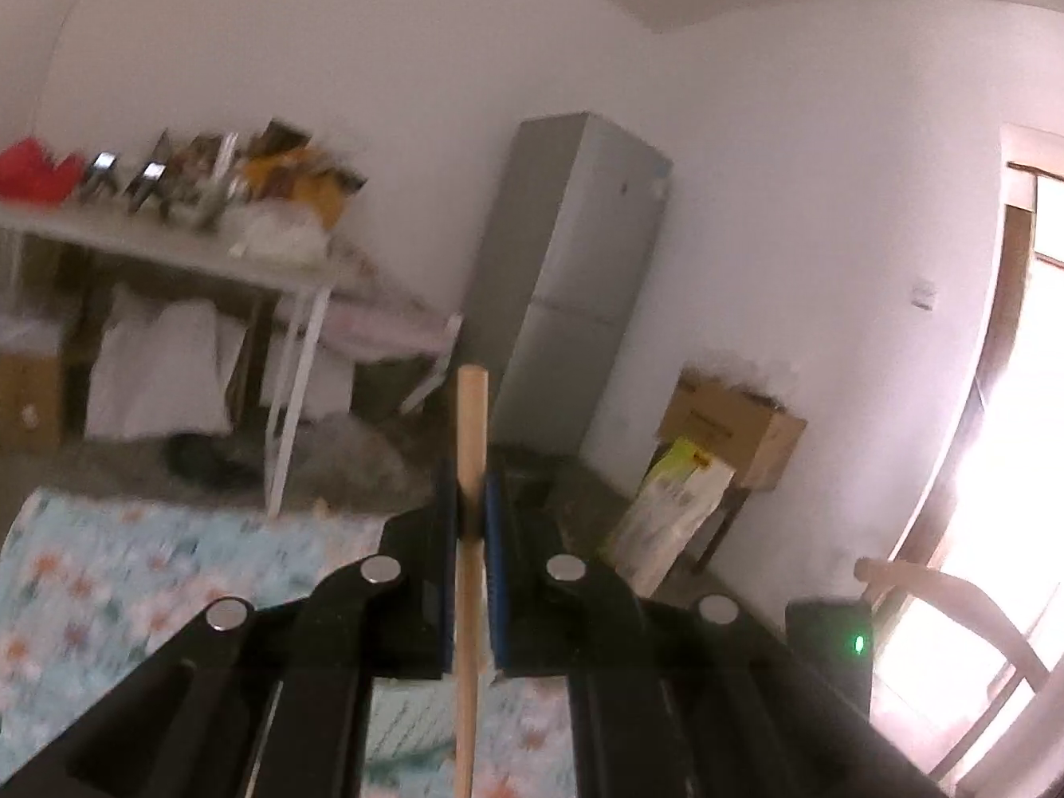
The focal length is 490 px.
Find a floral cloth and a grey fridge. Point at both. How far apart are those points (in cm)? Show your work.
Floral cloth: pixel (92, 580), depth ≈ 31.6 cm
Grey fridge: pixel (579, 210), depth ≈ 198.2 cm
Difference across the image ≈ 117.5 cm
Depth difference = 198.2 - 31.6 = 166.6 cm
Straight-line distance = √(difference across the image² + depth difference²) = √(117.5² + 166.6²) = 203.9 cm
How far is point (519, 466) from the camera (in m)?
1.742
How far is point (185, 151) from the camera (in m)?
1.546
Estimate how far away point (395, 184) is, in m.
2.190
